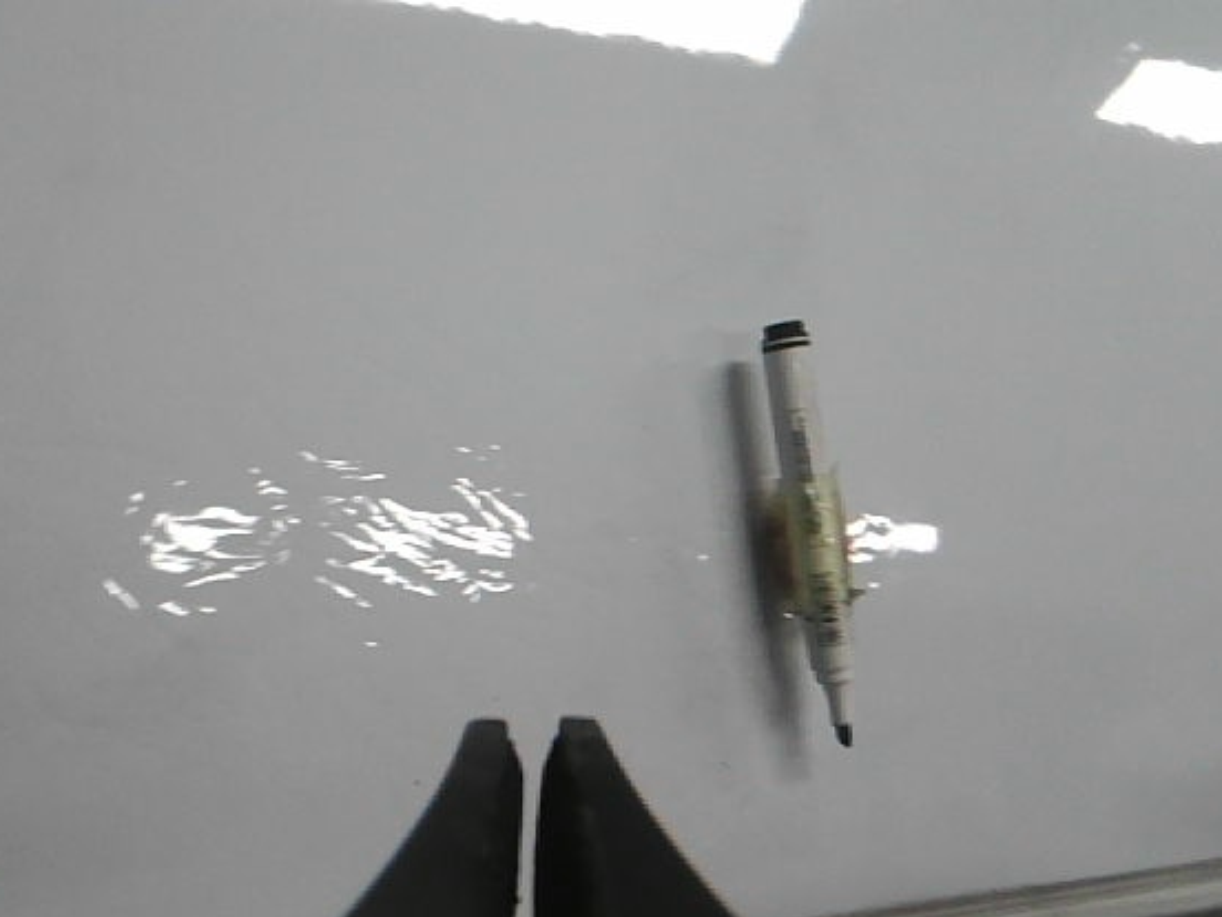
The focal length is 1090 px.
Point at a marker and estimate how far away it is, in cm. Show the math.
Pixel: (809, 492)
Opposite edges: (789, 321), (840, 741)
Size in the image = √((840 - 789)² + (741 - 321)²) = 423 px
Real size ≈ 13.5 cm
Distance from the camera = focal length × real size / size in the image = 1090 × 13.5 / 423 = 34.8 cm
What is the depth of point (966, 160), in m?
0.393
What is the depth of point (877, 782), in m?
0.363
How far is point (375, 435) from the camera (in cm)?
30.9
